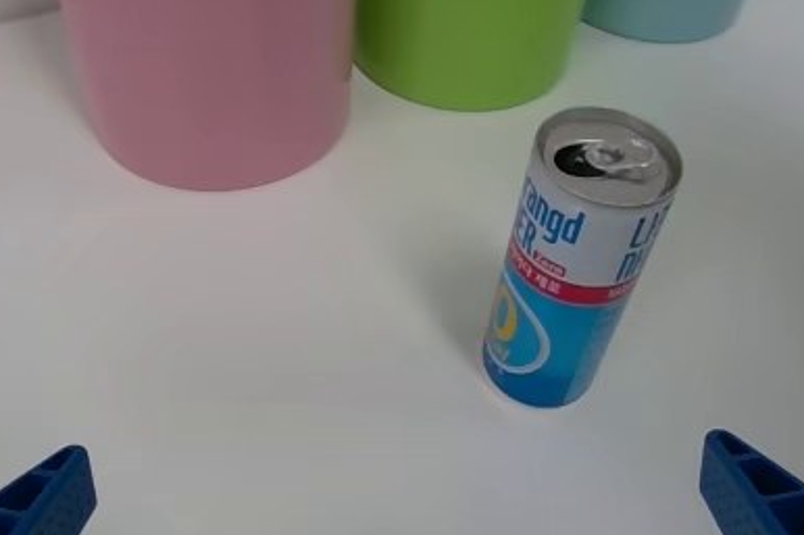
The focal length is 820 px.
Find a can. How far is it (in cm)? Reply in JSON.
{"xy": [594, 200], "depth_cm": 27.4}
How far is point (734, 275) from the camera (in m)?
0.420
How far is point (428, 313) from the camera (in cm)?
39.4
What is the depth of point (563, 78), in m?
0.537
